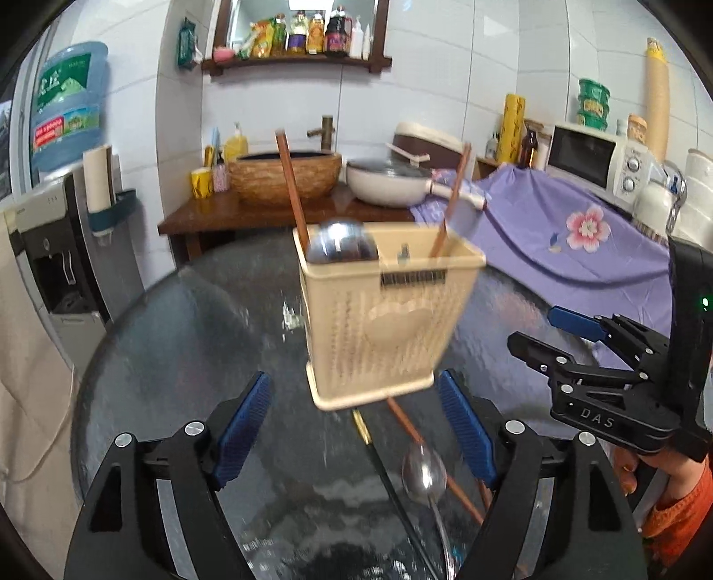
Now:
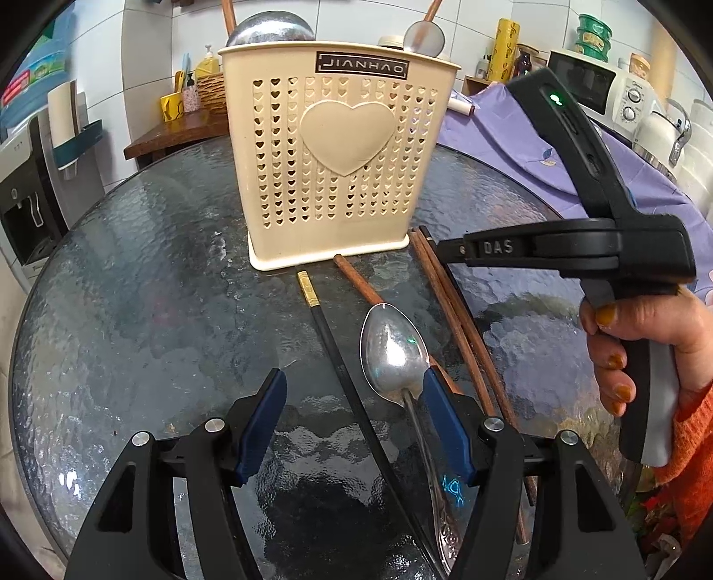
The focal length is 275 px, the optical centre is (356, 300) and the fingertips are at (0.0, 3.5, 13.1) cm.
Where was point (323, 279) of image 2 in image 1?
[371, 415]
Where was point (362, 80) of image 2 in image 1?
[412, 287]
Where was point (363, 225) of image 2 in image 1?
[400, 373]
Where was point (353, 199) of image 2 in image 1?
[395, 360]
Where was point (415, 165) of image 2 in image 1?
[443, 331]
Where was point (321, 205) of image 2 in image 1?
[372, 366]
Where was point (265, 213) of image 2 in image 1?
[332, 375]
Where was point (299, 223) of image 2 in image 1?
[354, 377]
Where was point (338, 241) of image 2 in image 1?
[382, 384]
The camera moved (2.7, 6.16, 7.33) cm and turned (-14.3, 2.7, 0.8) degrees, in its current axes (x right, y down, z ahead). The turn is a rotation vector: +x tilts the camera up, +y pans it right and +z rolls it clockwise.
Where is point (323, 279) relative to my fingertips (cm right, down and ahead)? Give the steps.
Same point in image 1: (371, 415)
Lens distortion: too large to triangulate
Depth by eye ~ 19.9 cm
Right of the camera = (x - centre x) * depth / focal length = (323 - 356) * 19.9 / 275 = -2.4 cm
Down from the camera = (y - centre y) * depth / focal length = (279 - 300) * 19.9 / 275 = -1.5 cm
From the fingertips = (right, down, depth) - fingertips = (-2.4, -1.5, 19.9) - (0.0, 3.5, 13.1) = (-2.4, -5.0, 6.8) cm
Between the fingers? no
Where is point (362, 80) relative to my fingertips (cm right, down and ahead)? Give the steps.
Same point in image 1: (412, 287)
Lens distortion: too large to triangulate
Depth by eye ~ 11.2 cm
Right of the camera ~ 0.4 cm
Down from the camera ~ -11.8 cm
From the fingertips = (right, down, depth) - fingertips = (0.4, -11.8, 11.2) - (0.0, 3.5, 13.1) = (0.4, -15.3, -1.9) cm
Between the fingers? no
